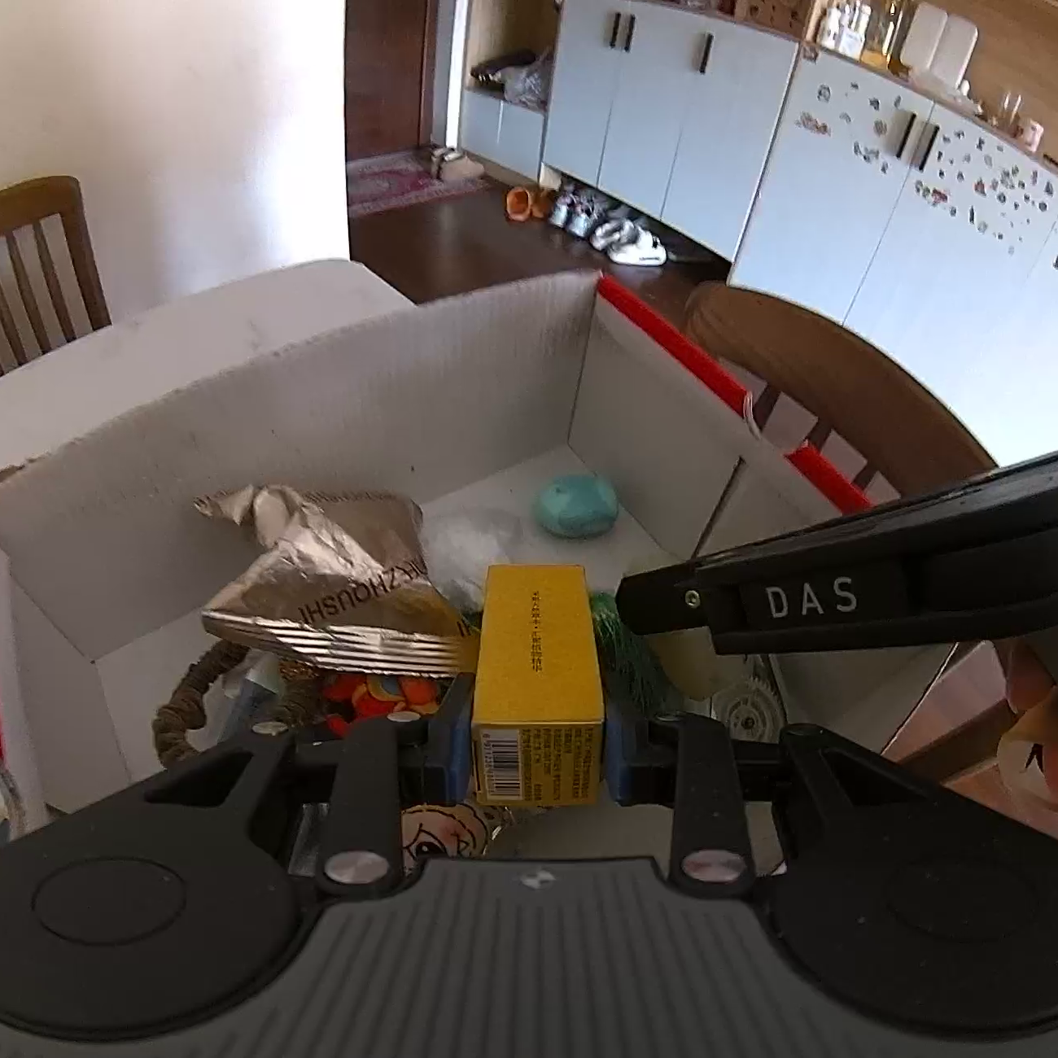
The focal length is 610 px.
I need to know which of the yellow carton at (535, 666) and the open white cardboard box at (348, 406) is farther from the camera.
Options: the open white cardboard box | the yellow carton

the open white cardboard box

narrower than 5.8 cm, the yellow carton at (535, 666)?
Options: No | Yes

Yes

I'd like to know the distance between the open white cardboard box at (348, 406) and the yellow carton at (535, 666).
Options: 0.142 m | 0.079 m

0.142 m

